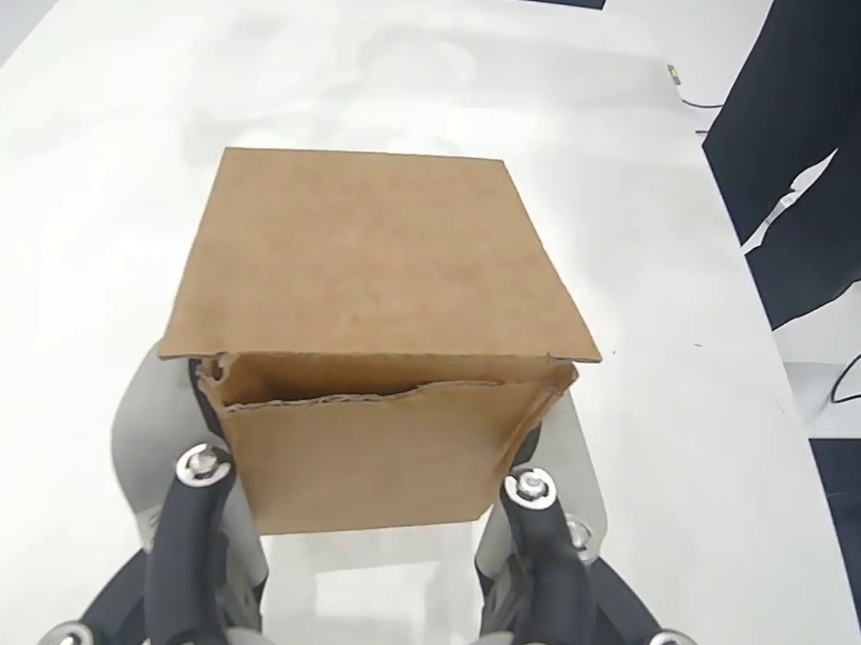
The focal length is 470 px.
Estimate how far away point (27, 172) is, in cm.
32.3
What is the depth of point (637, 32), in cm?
43.0
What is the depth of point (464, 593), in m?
0.210
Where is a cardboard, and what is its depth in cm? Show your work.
Position in the image: (382, 324)
Endpoints: (163, 337), (597, 352)
Apparent span = √((597 - 163)² + (352 - 337)²) = 434 px
Real span ≈ 8.7 cm
Distance from the camera = focal length · real span / apparent span = 470 · 8.7 / 434 = 9.4 cm
